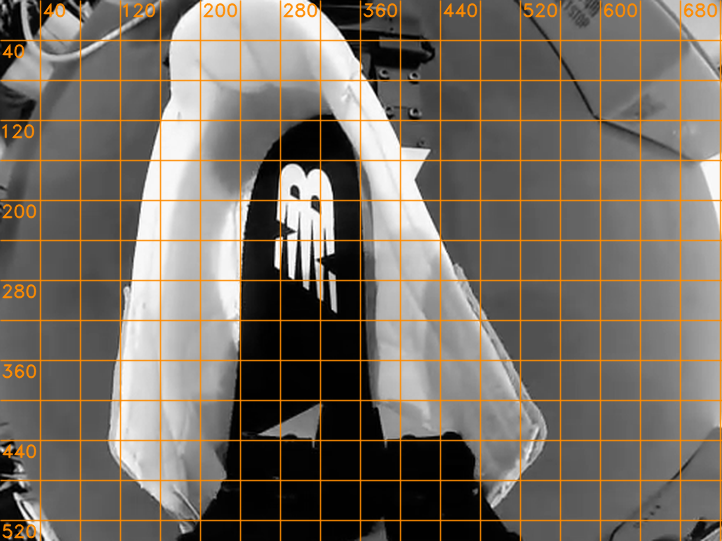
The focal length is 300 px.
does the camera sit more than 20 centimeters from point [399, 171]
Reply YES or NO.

NO

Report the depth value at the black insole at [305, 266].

About 11.4 centimeters.

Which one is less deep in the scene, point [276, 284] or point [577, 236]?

Point [276, 284] is closest.

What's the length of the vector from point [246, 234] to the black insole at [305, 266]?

2.9 centimeters or so.

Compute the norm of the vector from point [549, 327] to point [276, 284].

About 15.8 centimeters apart.

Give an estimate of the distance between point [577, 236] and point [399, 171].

About 16.5 centimeters, straight-line.

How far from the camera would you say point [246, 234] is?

I'd say 11.7 centimeters.

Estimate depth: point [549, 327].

Roughly 15.8 centimeters.

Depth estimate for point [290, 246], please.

Point [290, 246] sits about 11.5 centimeters away.

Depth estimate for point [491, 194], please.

The camera is 16.9 centimeters from point [491, 194].

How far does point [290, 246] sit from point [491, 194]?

Just about 12.5 centimeters.

